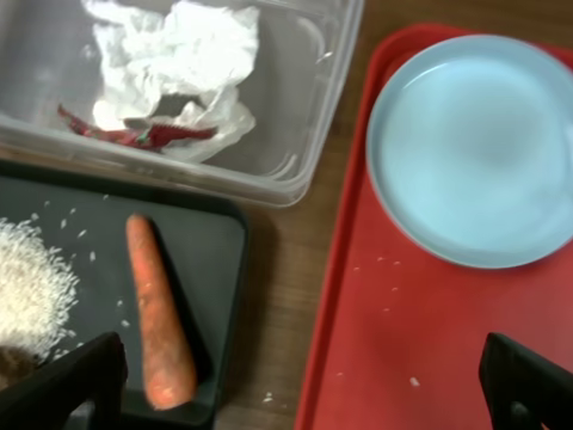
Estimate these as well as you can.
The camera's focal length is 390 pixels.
how about the napkin located at (173, 54), up or down from the gripper's centerline in the gripper cam? Use a full sentence.

Shift up, then it points at the napkin located at (173, 54).

How far past the fingertips, in the pointing direction, is the black tray located at (222, 239)? Tell me briefly.

That'd be 20.3 centimeters.

So if I just push forward from here, do I pass within 4 centimeters of the black tray located at (222, 239)? Reply YES or NO.

NO

Please report the left/right offset of the napkin located at (173, 54) from the gripper. Tell me briefly.

Best guess: 10.4 centimeters left.

Along the gripper's forward direction, how far do the fingertips have left to the carrot located at (156, 312)? Tell me briefly.

I'd say 15.0 centimeters.

